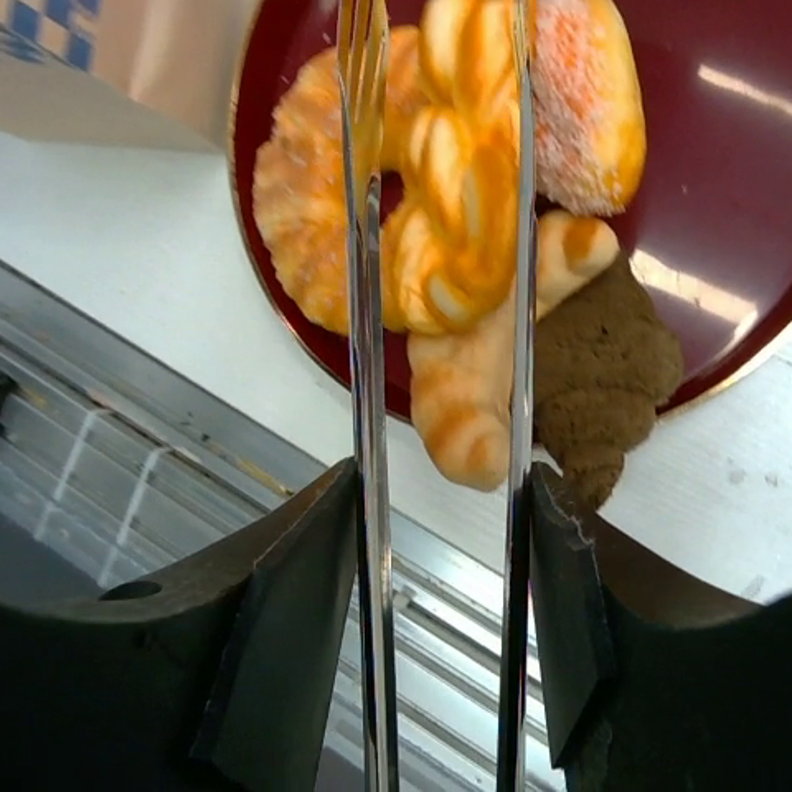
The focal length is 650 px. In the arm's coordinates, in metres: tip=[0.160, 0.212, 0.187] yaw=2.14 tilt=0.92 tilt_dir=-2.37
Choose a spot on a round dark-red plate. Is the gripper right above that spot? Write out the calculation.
Round dark-red plate: pixel (769, 94)
Spot straight below the gripper: (552, 442)
Offset right in the picture ≈ 0.098 m
Offset up in the picture ≈ 0.157 m
Picture right, in the arm's axes = (cos(yaw), sin(yaw)) = (cos(2.14), sin(2.14)) = (-0.539, 0.842)
Picture up, in the arm's axes = (-sin(yaw), cos(yaw)) = (-0.842, -0.539)
Move = offset right · picture right + offset up · picture up = 0.098 · (-0.539, 0.842) + 0.157 · (-0.842, -0.539) = (-0.185, -0.002) m
Goal = tip + move = (0.160, 0.212) + (-0.185, -0.002) = (-0.025, 0.210) m
Length of the move = √((-0.185)² + (-0.002)²) = 0.185 m
Lined up (within 0.02 m)? 0.185 ≥ 0.02, so no
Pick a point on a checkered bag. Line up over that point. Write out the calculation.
Checkered bag: pixel (104, 73)
Spot straight below the gripper: (552, 442)
Offset right in the picture ≈ -0.174 m
Offset up in the picture ≈ 0.155 m
Picture right, in the arm's axes = (cos(yaw), sin(yaw)) = (cos(2.14), sin(2.14)) = (-0.539, 0.842)
Picture up, in the arm's axes = (-sin(yaw), cos(yaw)) = (-0.842, -0.539)
Move = offset right · picture right + offset up · picture up = -0.174 · (-0.539, 0.842) + 0.155 · (-0.842, -0.539) = (-0.037, -0.230) m
Goal = tip + move = (0.160, 0.212) + (-0.037, -0.230) = (0.123, -0.018) m
Length of the move = √((-0.037)² + (-0.230)²) = 0.233 m
Lined up already (within 0.02 m)? 0.233 ≥ 0.02, so no
